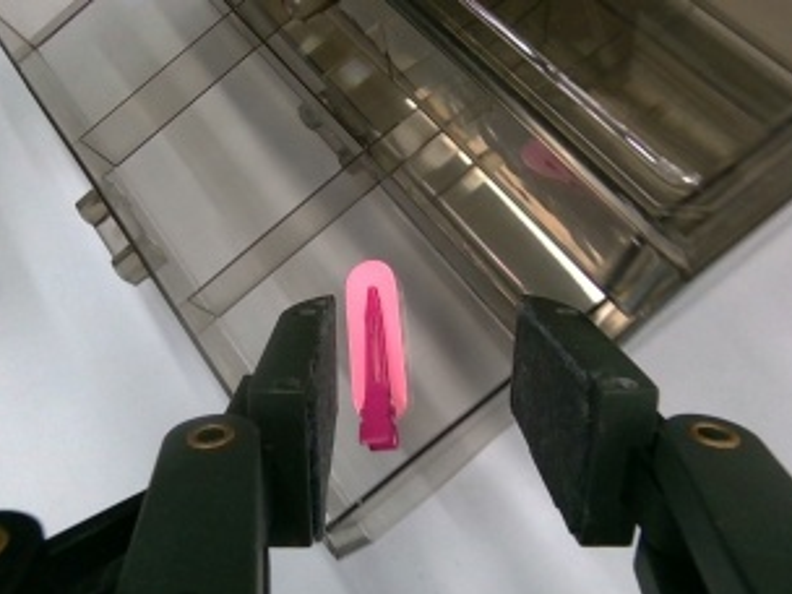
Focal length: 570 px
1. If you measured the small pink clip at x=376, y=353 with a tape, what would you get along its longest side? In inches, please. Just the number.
2.0
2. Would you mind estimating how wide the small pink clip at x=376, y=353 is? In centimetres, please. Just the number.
1.4
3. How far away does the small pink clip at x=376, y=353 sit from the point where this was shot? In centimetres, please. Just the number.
14.5
